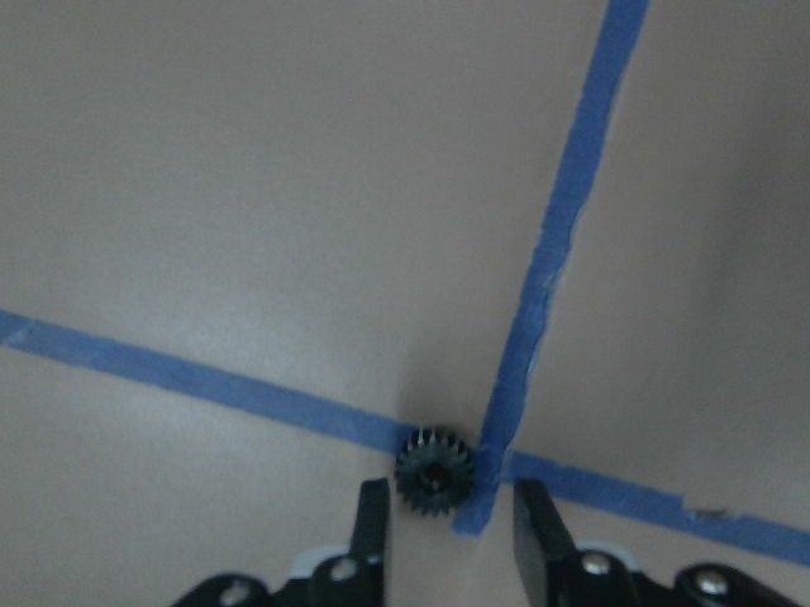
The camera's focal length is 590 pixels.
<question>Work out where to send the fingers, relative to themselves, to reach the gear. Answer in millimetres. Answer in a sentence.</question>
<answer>Reaching the gear means the fingers travel 4 mm left, 11 mm up and 1 mm forward.</answer>
